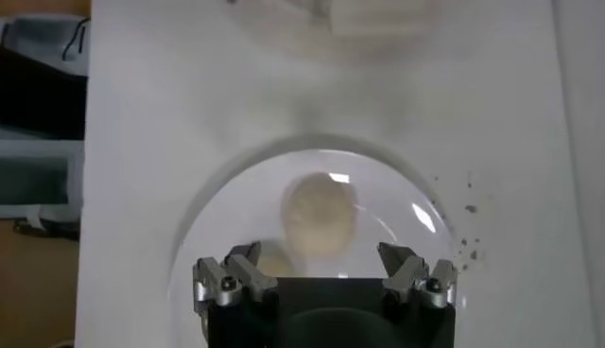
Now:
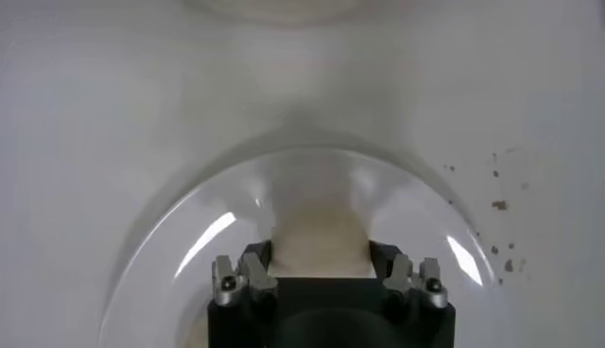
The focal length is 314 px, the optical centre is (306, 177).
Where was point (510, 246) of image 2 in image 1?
[476, 240]
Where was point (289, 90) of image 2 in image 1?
[322, 108]
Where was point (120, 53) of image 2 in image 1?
[204, 69]
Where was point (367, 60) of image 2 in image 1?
[380, 92]
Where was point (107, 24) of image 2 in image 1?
[197, 48]
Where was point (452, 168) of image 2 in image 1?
[436, 178]
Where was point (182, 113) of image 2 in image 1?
[244, 117]
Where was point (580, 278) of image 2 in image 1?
[528, 271]
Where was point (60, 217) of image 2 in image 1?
[150, 181]
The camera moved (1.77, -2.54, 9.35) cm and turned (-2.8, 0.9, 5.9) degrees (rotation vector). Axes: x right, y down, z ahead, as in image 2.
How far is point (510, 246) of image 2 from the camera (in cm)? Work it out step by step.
Match in image 1: (476, 240)
Lens distortion: small
Corrected for the turn = (476, 240) rotated by (2.8, -0.9, -5.9) degrees = (473, 207)
Shift in y = 207 − 246 = -39 px
Pixels from centre = 207 − 177 = 30 px
Depth = (focal length × move down − pixels from centre × move ahead) ÷ shift = (314 × (-2.54) − 30 × 9.35) ÷ (-39) = (-797.56 − 280.5) ÷ (-39) = -1078.06 ÷ (-39) = 27.6 cm
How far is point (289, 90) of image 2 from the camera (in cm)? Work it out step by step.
Match in image 1: (322, 108)
Lens distortion: small
Corrected for the turn = (322, 108) rotated by (2.8, -0.9, -5.9) degrees = (309, 91)
Shift in x = 309 − 289 = 20 px
Pixels from centre = 309 − 306 = 3 px
Depth = (focal length × move right − pixels from centre × move ahead) ÷ shift = (314 × 1.77 − 3 × 9.35) ÷ 20 = (555.78 − 28.05) ÷ 20 = 527.73 ÷ 20 = 26.4 cm
